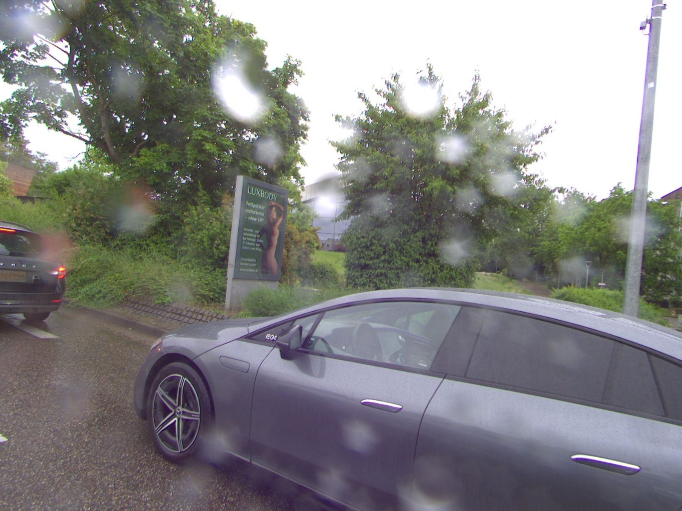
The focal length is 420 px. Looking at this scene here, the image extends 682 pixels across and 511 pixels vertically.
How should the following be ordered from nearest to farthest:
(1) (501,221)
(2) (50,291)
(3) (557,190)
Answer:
(2) (50,291) < (3) (557,190) < (1) (501,221)

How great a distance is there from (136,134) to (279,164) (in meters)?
4.32

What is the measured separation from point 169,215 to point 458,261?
24.0 feet

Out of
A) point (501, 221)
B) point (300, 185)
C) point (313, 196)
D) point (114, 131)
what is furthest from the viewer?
point (313, 196)

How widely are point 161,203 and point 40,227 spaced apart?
9.38 meters

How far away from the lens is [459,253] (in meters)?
7.66

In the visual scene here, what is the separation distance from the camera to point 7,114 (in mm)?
13965

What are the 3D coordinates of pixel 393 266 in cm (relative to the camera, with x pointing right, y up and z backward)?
(91, -18, -729)

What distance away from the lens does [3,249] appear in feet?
18.3

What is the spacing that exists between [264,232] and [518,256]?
75.6 metres

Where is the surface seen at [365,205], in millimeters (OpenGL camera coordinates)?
(464, 895, -7904)

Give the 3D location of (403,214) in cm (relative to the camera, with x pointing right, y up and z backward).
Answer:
(109, 69, -741)

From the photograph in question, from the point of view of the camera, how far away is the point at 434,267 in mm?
7278

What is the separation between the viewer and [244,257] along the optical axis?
8356 mm

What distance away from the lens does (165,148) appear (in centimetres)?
1074

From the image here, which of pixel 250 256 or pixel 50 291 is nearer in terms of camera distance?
pixel 50 291

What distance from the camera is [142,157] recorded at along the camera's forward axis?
35.7 ft

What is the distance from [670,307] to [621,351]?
75.6 meters

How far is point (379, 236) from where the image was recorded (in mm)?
7538

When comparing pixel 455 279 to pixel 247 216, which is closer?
pixel 455 279

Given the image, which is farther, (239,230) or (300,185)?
(300,185)

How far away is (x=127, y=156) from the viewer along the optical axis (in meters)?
12.1

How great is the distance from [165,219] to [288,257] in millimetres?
3310
